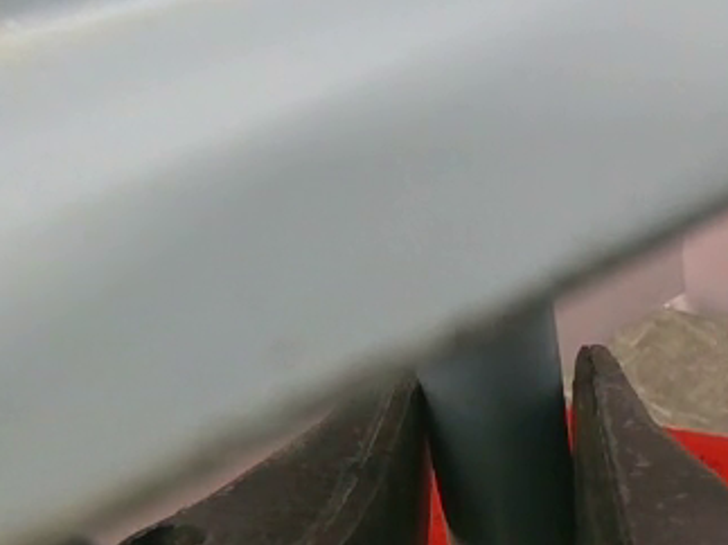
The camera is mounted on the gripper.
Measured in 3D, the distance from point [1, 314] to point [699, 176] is 6 centimeters.
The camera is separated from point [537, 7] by 9 centimeters.
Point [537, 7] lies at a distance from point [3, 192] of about 5 centimeters.
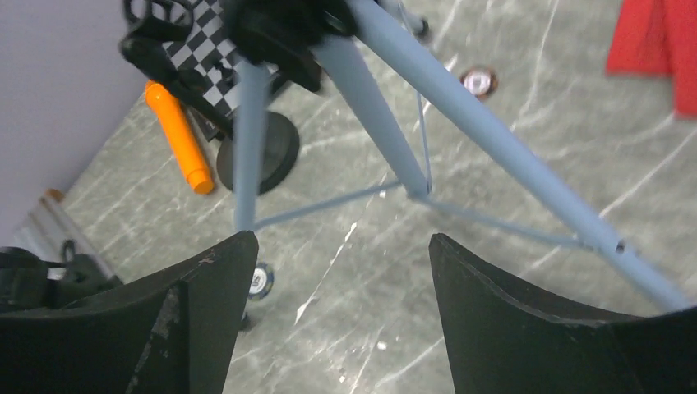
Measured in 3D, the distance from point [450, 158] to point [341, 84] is 20 centimeters.
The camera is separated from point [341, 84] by 17 centimeters.
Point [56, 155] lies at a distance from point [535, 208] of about 72 centimeters.
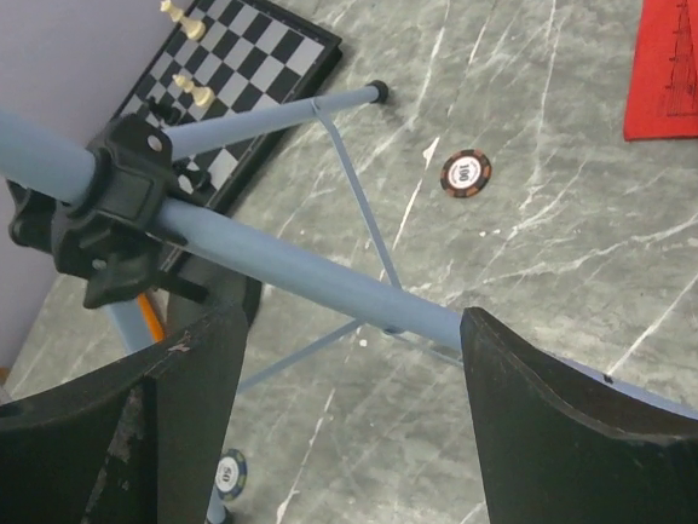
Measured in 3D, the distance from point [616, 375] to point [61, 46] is 75 centimeters.
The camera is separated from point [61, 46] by 69 centimeters.
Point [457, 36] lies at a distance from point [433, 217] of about 17 centimeters.
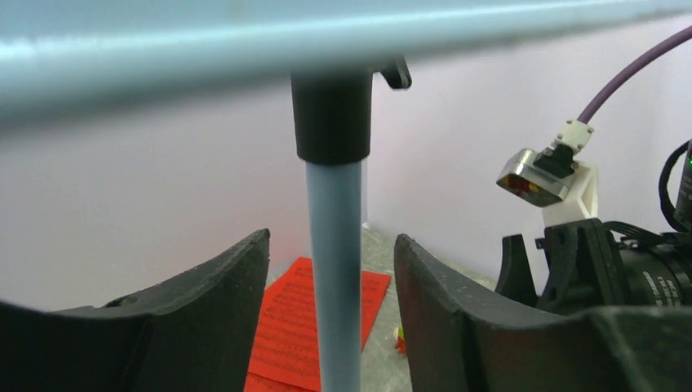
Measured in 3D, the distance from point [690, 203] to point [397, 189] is 63 centimeters.
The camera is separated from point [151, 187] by 51 centimeters.
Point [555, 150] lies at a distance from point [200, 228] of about 52 centimeters.
